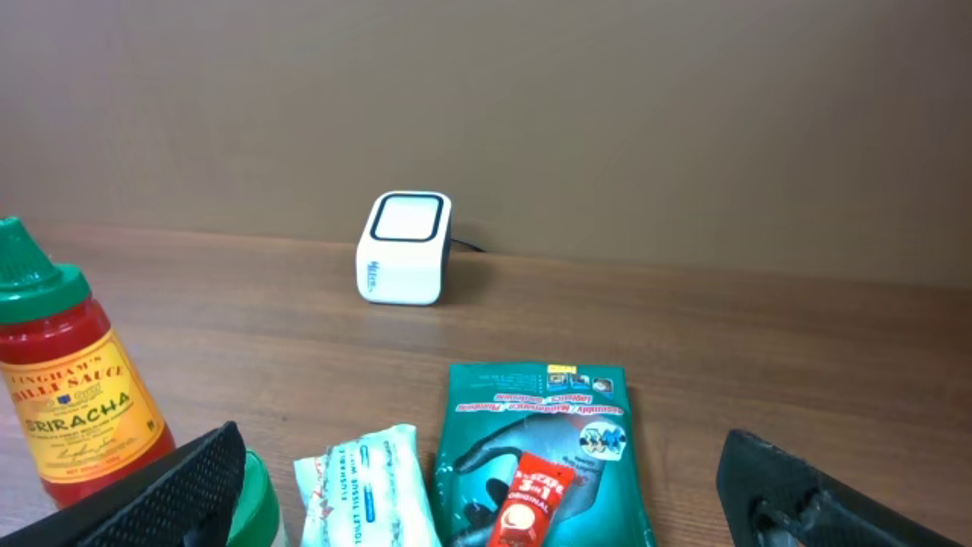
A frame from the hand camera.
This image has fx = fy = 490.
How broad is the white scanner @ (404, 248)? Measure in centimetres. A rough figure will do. I'd put it at 9 centimetres.
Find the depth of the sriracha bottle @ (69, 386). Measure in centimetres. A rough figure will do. Somewhere near 24 centimetres.
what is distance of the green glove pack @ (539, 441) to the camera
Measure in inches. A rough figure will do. 13 inches or so.
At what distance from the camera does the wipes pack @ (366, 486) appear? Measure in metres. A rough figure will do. Estimated at 0.27 metres.
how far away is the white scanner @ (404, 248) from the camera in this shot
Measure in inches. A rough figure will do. The depth is 20 inches.
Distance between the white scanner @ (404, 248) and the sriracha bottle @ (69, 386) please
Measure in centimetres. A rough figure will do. ~30 centimetres
